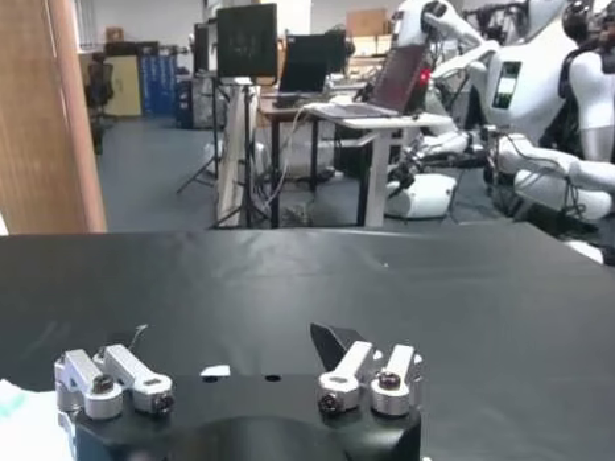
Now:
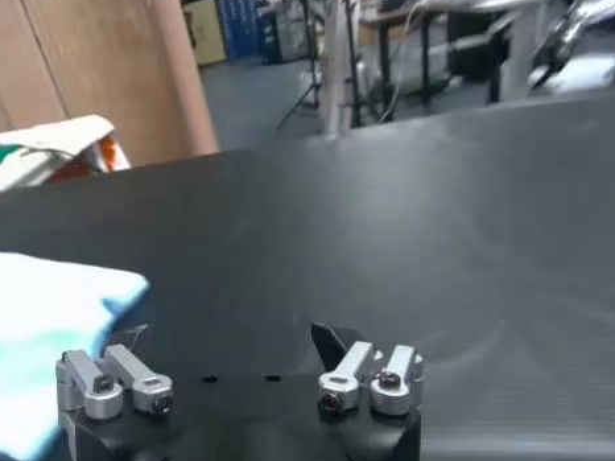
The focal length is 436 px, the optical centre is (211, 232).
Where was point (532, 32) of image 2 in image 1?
[387, 151]
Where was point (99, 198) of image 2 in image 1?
out of view
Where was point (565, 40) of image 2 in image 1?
[415, 160]
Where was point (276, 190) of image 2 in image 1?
[103, 292]
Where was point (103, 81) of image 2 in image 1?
out of view
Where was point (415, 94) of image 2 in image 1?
[303, 180]
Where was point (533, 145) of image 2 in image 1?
[342, 279]
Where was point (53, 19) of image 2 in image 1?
out of view
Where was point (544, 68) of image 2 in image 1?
[397, 182]
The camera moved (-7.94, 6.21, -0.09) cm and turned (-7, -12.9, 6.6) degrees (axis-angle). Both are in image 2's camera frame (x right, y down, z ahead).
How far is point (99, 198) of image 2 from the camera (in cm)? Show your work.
Match in image 1: out of view, so can't triangulate
Depth by eye ≈ 63.1 cm
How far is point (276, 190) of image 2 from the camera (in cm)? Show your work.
Match in image 1: (103, 292)
Lens distortion: small
Without the rotation = (103, 292) rotated by (7, 12.9, -6.6) degrees = (208, 243)
Shift in x = 208 − 276 = -68 px
Pixels from centre = 208 − 211 = -3 px
Depth = (focal length × move right − pixels from centre × move ahead) ÷ shift = (436 × (-7.94) − (-3) × (-0.09)) ÷ (-68) = (-3461.84 − 0.27) ÷ (-68) = -3462.11 ÷ (-68) = 50.9 cm
